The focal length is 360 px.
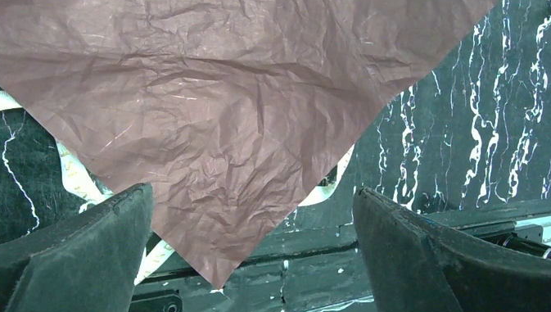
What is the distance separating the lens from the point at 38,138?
25.2 centimetres

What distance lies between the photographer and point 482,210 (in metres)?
0.538

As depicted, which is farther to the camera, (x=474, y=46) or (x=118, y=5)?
(x=474, y=46)

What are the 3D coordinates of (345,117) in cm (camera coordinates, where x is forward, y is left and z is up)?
(38.7, -7.6, 4.2)

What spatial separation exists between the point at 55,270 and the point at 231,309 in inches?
12.02

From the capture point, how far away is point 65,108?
251 mm

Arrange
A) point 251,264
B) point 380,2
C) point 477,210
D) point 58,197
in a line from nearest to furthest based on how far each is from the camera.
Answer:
point 58,197
point 251,264
point 380,2
point 477,210

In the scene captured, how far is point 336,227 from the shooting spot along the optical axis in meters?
0.406

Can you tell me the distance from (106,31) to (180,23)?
5.9cm

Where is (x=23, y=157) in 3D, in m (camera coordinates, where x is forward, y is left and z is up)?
(0.248, 0.186, -0.001)

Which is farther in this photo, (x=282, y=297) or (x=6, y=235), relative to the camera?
(x=282, y=297)

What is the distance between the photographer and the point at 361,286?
0.435 meters

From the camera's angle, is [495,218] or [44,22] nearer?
[44,22]

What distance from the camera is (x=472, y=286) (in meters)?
0.070

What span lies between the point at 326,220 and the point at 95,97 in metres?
0.262

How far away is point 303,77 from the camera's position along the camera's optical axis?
356 millimetres

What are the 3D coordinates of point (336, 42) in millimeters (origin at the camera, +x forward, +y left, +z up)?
(370, -64, 119)

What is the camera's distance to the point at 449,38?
410 mm

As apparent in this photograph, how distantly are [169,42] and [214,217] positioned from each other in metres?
0.154

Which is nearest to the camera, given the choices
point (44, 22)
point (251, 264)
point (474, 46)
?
point (44, 22)

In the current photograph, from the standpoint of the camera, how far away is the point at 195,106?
304 mm

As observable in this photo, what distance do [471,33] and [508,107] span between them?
0.140 m

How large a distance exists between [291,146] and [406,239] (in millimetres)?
259
